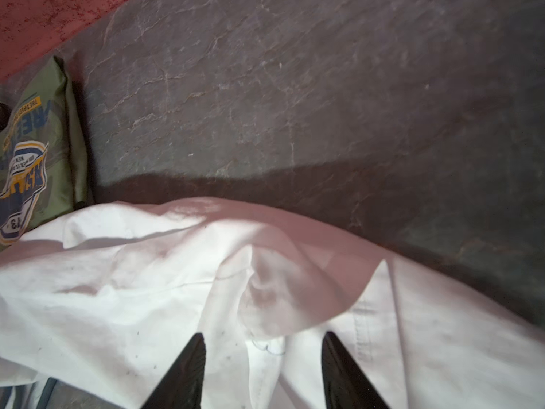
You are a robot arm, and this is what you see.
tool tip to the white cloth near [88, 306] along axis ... 4 in
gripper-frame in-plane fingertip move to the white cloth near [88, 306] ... 6 in left; 3 in down
